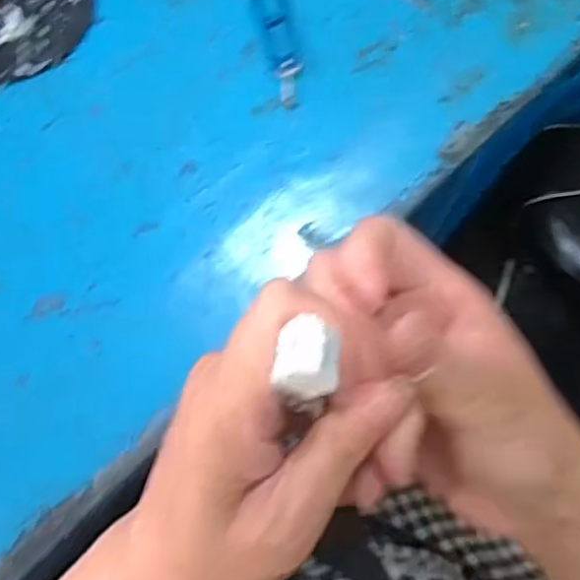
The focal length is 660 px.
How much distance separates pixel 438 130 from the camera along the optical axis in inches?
15.17

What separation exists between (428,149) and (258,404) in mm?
239

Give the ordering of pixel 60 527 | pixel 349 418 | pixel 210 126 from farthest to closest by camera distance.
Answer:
pixel 210 126 → pixel 60 527 → pixel 349 418

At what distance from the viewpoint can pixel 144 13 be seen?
1.315 feet

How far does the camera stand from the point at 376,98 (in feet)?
1.286

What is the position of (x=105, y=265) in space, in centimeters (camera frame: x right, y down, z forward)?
(-10.6, -1.6, 37.4)

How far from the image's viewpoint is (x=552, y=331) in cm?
71.7

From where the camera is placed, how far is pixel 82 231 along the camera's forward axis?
1.237 feet

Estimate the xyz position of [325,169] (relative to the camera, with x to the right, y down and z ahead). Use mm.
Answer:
(21, -73, 384)

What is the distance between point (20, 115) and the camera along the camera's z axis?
393 millimetres

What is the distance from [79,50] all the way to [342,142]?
7.01 inches

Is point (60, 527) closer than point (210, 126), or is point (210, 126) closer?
point (60, 527)

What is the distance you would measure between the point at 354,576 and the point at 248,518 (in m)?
0.211

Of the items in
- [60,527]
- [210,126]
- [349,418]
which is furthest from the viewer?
[210,126]

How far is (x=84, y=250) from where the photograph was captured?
1.231 ft

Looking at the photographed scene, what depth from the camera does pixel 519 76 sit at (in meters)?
0.389

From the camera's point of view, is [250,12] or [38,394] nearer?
[38,394]

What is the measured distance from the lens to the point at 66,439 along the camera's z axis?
1.168 feet

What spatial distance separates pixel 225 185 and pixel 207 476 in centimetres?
21.8

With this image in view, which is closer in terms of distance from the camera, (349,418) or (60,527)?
(349,418)

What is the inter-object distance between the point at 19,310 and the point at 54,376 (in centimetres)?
4.3

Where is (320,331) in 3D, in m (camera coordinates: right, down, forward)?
(0.007, 0.009, 0.160)

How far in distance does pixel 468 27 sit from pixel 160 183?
21.6 centimetres
